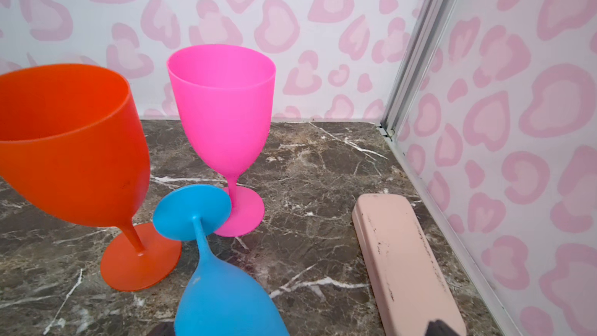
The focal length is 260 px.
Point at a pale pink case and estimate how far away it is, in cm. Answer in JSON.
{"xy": [412, 293], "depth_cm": 24.3}
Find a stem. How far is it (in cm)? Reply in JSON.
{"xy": [139, 245], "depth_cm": 25.5}
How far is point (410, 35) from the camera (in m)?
0.442
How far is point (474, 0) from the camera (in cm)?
36.1
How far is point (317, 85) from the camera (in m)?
0.474
